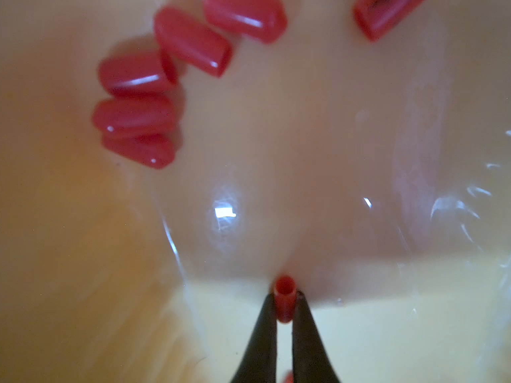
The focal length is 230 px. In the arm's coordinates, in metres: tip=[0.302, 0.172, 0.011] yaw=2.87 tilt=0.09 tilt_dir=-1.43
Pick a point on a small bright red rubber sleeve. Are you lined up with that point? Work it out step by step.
Small bright red rubber sleeve: pixel (190, 41)
Where the gripper would land: (284, 307)
Error right in the picture ≈ -0.023 m
Error up in the picture ≈ 0.090 m
Picture right, in the arm's axes = (cos(yaw), sin(yaw)) = (cos(2.87), sin(2.87)) = (-0.963, 0.268)
Picture up, in the arm's axes = (-sin(yaw), cos(yaw)) = (-0.268, -0.963)
Move = error right × picture right + error up × picture up = -0.023 × (-0.963, 0.268) + 0.090 × (-0.268, -0.963) = (-0.002, -0.093) m
New position = tip + move = (0.302, 0.172) + (-0.002, -0.093) = (0.300, 0.079) m
Distance to move = √((-0.002)² + (-0.093)²) = 0.093 m
Lined up (within 0.02 m)? 0.093 ≥ 0.02, so no
